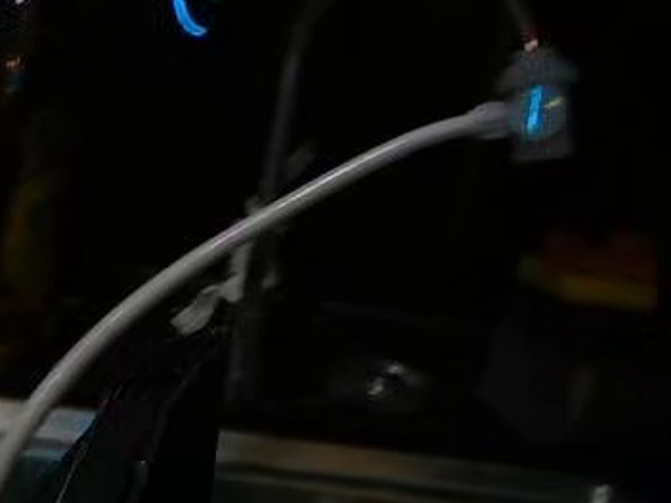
Q: Which sits in front relative to the camera, pixel [517, 113] or pixel [647, 240]? Answer in JSON.
A: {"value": "pixel [517, 113]"}
Q: Please tell me the depth of pixel [132, 417] as seen from the camera. (in cm) Answer in JSON.
A: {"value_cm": 8.6}
Q: does pixel [377, 415] sit further than 73 cm away from the lens
Answer in JSON.
A: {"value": false}
Q: what depth is pixel [515, 339] at
(in cm) Answer in JSON.
A: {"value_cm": 54.0}
Q: Please estimate how far pixel [132, 417] lies from pixel [517, 113]. (in cm) Answer in JSON.
A: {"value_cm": 34.4}
Q: Give me the depth of pixel [54, 316]. (in cm) Answer in JSON.
A: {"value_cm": 52.0}
